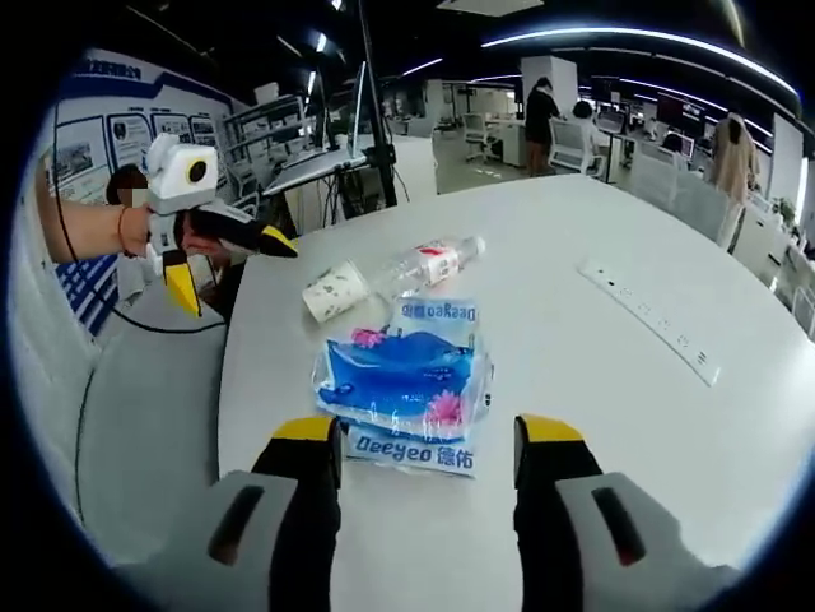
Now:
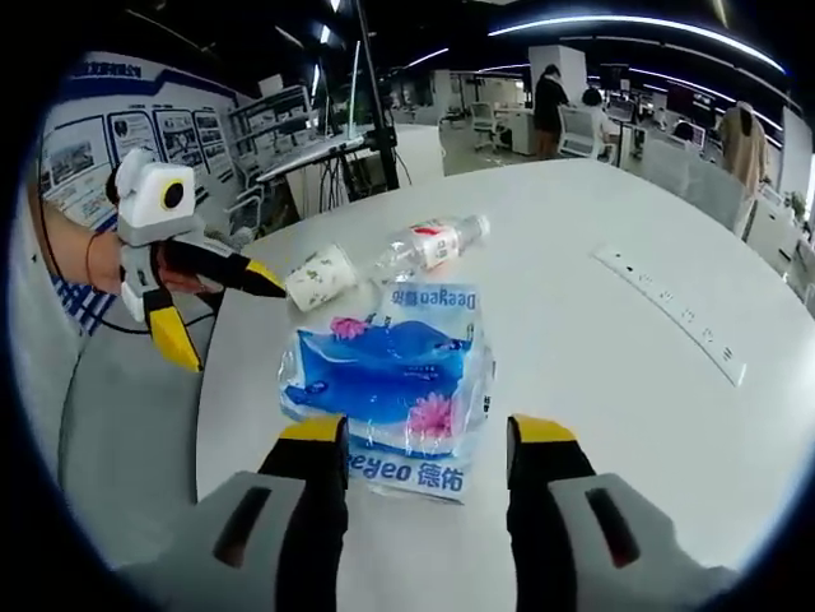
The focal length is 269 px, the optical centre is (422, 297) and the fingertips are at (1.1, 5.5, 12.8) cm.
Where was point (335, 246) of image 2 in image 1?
[348, 263]
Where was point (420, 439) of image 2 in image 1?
[437, 427]
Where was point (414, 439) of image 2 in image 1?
[432, 427]
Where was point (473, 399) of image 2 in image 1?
[478, 395]
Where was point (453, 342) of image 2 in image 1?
[459, 349]
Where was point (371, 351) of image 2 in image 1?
[390, 357]
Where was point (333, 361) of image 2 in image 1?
[361, 366]
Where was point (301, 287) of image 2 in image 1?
[318, 300]
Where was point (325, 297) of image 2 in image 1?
[339, 309]
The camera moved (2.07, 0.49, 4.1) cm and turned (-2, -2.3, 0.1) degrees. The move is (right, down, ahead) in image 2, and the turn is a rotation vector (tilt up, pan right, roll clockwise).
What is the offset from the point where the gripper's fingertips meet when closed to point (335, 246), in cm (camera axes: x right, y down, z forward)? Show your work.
In image 1: (348, 263)
Lens distortion: too large to triangulate
Depth by eye ≈ 31.3 cm
Right of the camera ≈ -10.7 cm
Down from the camera ≈ -6.2 cm
From the fingertips = (right, down, depth) - fingertips = (-10.7, -6.2, 31.3) - (1.1, 5.5, 12.8) = (-11.8, -11.7, 18.5) cm
Between the fingers? no
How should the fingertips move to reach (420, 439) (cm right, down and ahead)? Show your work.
In image 1: (437, 427)
Lens distortion: small
With the camera's turn undone = (437, 427) rotated by (2, 2.3, -0.1) degrees = (448, 416)
Disparity in x = 448 - 420 = 28 px
Pixels from centre = 448 - 422 = 26 px
Depth = (focal length · move right - pixels from centre · move ahead) / disparity = (269 · 2.07 - 26 · 4.1) / 28 = (556.83 - 106.6) / 28 = 450.23 / 28 = 16.1 cm
Right of the camera ≈ -0.1 cm
Down from the camera ≈ 9.4 cm
From the fingertips = (right, down, depth) - fingertips = (-0.1, 9.4, 16.1) - (1.1, 5.5, 12.8) = (-1.2, 3.9, 3.3) cm
Between the fingers? no
